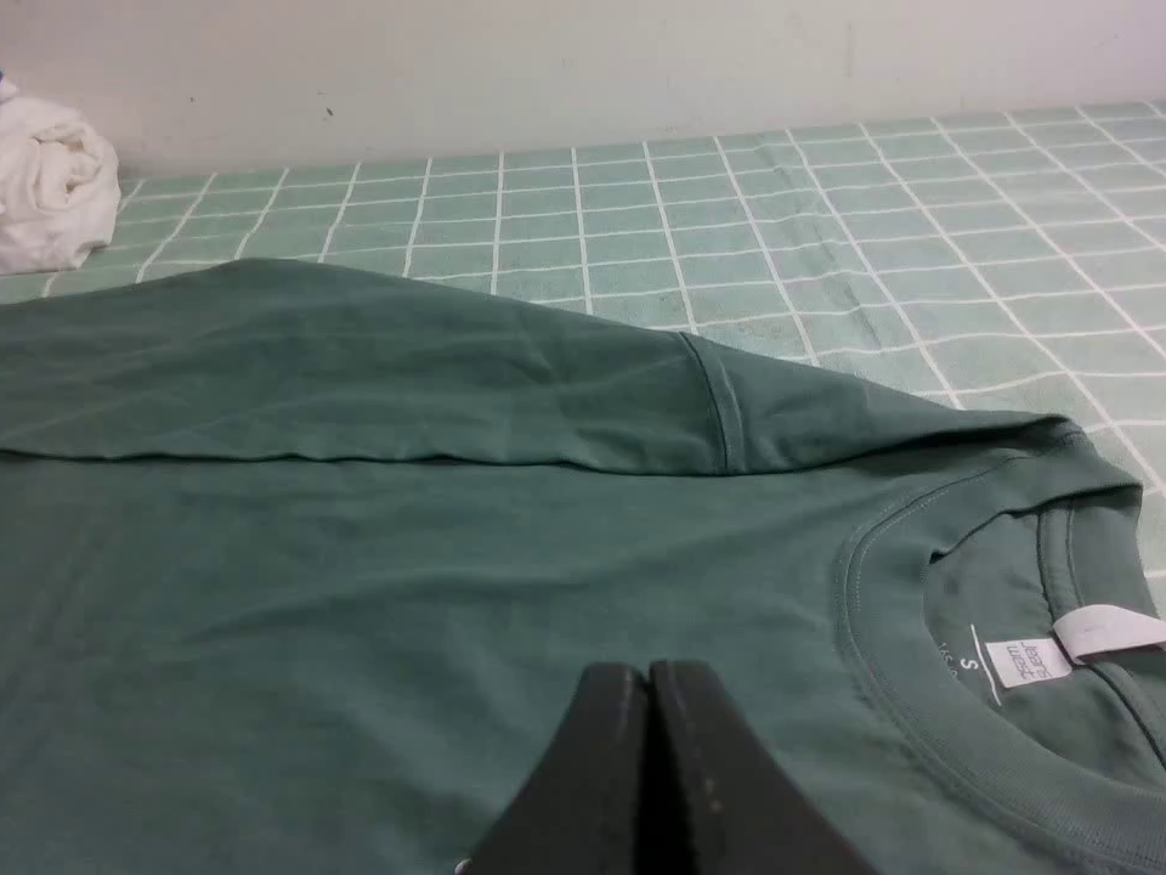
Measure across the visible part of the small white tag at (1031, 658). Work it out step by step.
Real span ≈ 2.1 cm
Edge pixels: (994, 666), (1062, 652)
Span in pixels = √((1062 − 994)² + (666 − 652)²) = 69 px
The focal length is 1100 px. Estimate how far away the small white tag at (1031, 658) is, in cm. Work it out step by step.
Depth = focal length × real span / span in pixels = 1100 × 2.1 / 69 = 33.5 cm
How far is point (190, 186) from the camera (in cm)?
71.9
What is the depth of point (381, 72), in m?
0.718
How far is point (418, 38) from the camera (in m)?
0.705
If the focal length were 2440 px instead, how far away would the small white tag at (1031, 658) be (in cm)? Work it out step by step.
Depth = focal length × real span / span in pixels = 2440 × 2.1 / 69 = 74.3 cm
